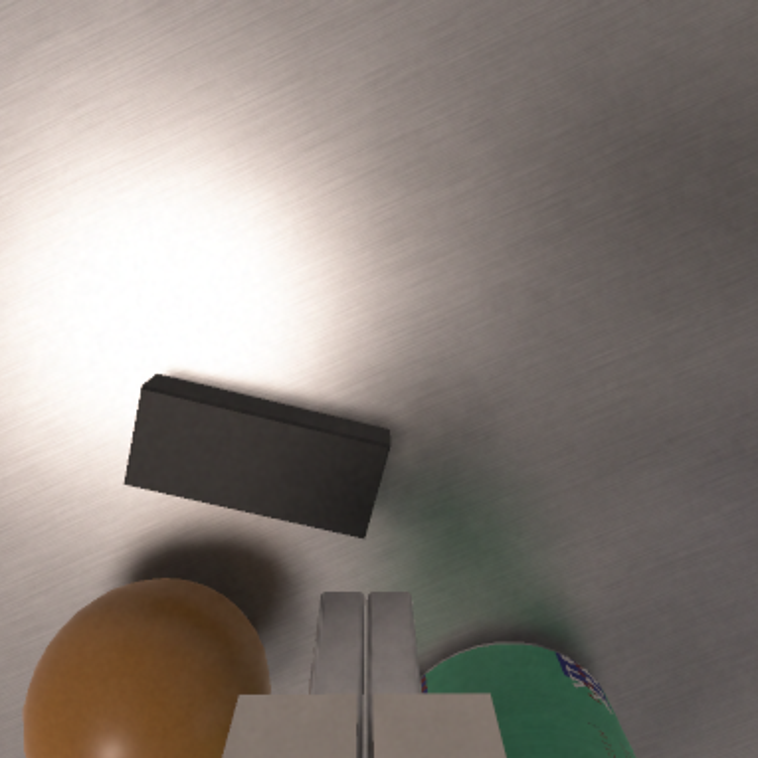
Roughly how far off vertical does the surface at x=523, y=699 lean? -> 0 degrees
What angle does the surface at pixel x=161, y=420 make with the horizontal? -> 0 degrees
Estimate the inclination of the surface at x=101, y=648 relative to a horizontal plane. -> 63 degrees
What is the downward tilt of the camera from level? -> 76 degrees
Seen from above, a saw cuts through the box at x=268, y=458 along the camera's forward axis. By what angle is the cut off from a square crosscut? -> 14 degrees
